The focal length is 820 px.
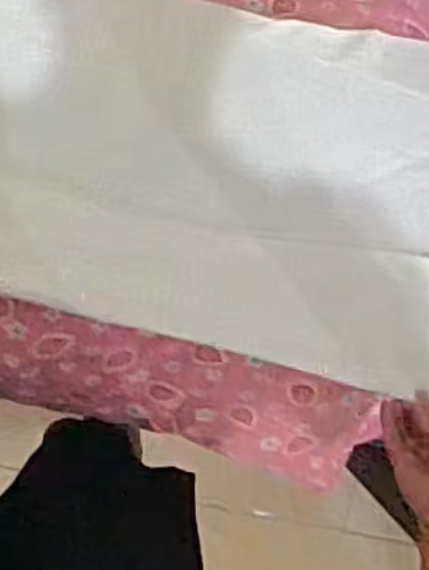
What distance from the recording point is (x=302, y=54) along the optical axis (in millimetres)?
633

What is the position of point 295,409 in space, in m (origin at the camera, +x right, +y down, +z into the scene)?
(0.066, 0.102, 0.735)

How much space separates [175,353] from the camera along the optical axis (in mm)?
694

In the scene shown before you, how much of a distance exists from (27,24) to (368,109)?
277 millimetres

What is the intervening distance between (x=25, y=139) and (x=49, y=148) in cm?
1.9

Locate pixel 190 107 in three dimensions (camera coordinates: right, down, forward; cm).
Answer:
(-1.8, -13.5, 61.9)

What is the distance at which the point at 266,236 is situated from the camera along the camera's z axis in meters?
0.645

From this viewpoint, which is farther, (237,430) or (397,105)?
(237,430)

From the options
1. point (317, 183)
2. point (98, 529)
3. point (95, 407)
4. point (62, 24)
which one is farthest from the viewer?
point (98, 529)

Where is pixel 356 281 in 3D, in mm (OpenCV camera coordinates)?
(111, -6, 679)

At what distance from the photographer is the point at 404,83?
675 mm

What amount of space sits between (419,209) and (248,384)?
7.90 inches

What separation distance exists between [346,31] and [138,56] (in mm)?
170

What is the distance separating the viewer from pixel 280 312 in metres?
0.653

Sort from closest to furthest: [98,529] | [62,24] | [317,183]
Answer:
[62,24], [317,183], [98,529]

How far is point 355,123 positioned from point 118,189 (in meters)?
0.195

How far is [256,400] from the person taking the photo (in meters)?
0.729

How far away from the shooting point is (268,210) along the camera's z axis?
2.107 feet

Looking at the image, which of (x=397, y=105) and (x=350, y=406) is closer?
(x=397, y=105)

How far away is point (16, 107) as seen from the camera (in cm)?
59.5

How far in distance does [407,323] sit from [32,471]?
1.343 feet

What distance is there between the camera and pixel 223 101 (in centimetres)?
62.1

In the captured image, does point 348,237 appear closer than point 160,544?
Yes
